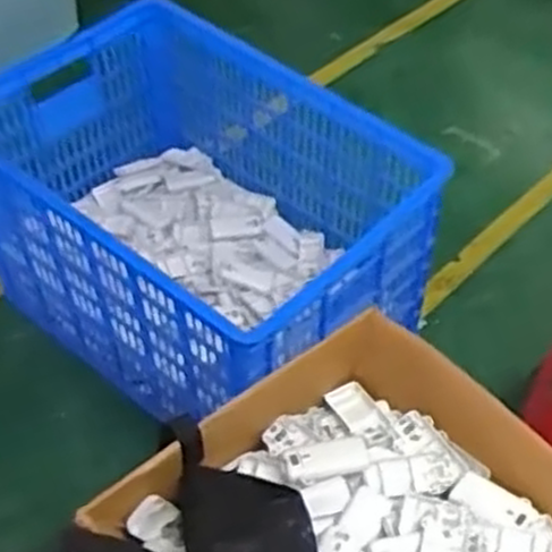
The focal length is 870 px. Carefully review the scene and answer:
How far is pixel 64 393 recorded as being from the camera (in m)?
1.44

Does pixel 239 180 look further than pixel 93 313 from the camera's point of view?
Yes

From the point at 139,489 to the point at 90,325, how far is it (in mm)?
592

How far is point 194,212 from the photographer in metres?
1.53

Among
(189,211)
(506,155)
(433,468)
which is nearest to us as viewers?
(433,468)

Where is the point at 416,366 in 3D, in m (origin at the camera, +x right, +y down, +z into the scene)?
(0.154, 0.099, 0.937)

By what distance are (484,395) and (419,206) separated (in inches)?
14.55

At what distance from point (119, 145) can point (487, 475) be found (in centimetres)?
93.6

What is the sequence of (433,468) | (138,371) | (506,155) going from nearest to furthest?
1. (433,468)
2. (138,371)
3. (506,155)

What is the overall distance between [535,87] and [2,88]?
117.0 centimetres

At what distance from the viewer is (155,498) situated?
33.45 inches

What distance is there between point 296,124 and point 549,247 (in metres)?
0.52

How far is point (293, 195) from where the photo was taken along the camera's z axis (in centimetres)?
153.4

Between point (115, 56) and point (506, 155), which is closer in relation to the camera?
point (115, 56)

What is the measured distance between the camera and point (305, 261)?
58.39 inches

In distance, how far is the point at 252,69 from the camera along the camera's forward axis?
4.828ft

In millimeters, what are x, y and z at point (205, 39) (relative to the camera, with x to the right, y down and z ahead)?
(-112, -380, 1454)

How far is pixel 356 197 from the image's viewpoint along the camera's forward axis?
1441mm

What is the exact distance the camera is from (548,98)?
1948 millimetres

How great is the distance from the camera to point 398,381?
3.104ft

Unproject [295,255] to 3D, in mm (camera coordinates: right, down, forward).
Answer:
(33, -34, 1488)

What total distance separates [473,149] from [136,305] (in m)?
0.90

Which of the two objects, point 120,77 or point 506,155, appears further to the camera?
point 506,155
